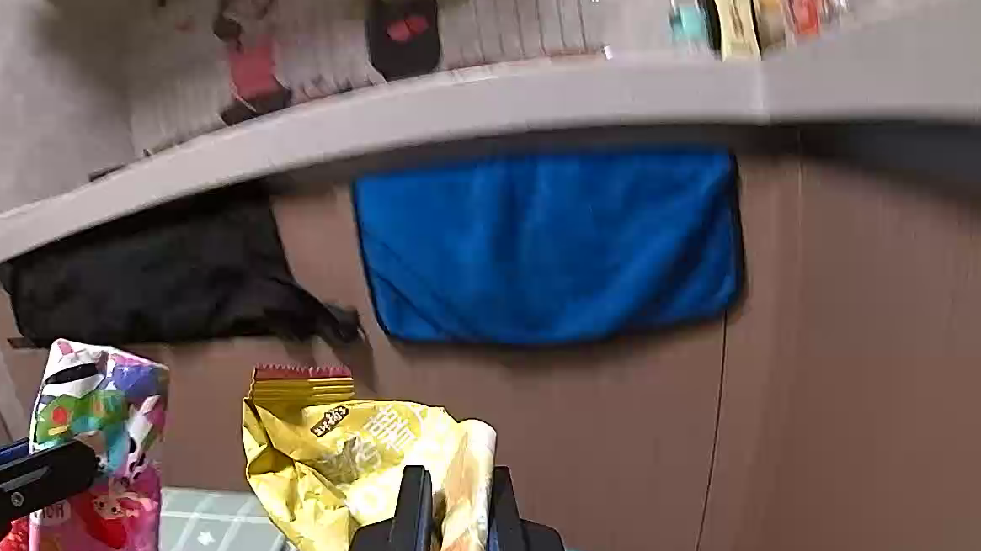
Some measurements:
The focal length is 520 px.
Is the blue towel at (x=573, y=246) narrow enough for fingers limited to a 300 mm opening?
Yes.
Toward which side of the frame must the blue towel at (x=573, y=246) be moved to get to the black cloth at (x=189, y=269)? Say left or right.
left
